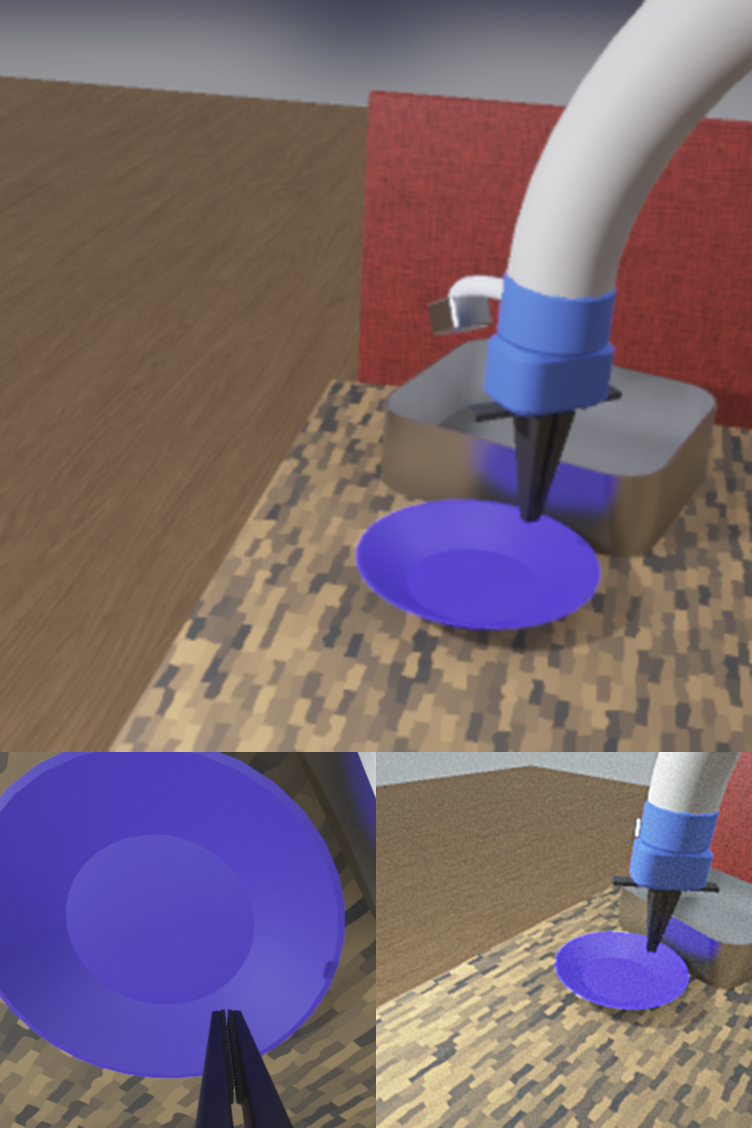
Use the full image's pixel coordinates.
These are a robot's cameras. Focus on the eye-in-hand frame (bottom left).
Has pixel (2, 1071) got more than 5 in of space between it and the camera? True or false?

True.

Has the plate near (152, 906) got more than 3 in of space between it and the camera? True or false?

True.

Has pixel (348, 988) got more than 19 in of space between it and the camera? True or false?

False.

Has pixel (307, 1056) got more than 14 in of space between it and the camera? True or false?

False.

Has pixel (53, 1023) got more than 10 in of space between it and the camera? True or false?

False.

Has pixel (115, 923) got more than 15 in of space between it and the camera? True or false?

False.

